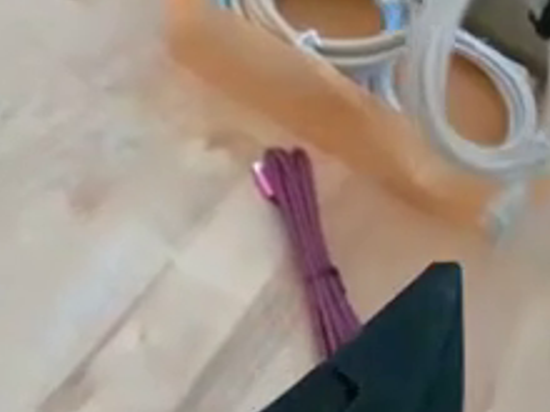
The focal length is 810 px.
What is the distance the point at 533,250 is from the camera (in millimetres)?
522

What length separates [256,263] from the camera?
1.522ft

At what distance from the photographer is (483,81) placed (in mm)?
580

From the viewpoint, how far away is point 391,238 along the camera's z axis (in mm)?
496

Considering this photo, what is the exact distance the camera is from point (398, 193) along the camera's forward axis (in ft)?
1.68

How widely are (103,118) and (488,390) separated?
0.27 meters

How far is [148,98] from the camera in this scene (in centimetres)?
50.6

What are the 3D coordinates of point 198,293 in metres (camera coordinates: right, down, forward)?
(-0.037, 0.045, 0.445)

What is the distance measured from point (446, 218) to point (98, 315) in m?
0.21

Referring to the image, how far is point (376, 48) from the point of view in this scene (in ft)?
1.63

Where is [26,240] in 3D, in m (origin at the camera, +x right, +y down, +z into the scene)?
(-0.118, 0.016, 0.437)

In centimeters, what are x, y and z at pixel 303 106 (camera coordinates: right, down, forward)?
(1.9, -6.0, 49.3)

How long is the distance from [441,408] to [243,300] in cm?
37.0

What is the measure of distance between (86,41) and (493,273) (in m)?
0.29

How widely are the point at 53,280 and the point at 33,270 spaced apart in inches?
0.41

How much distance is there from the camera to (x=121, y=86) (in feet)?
1.66

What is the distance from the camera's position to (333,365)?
77 mm

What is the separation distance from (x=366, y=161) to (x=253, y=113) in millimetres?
76
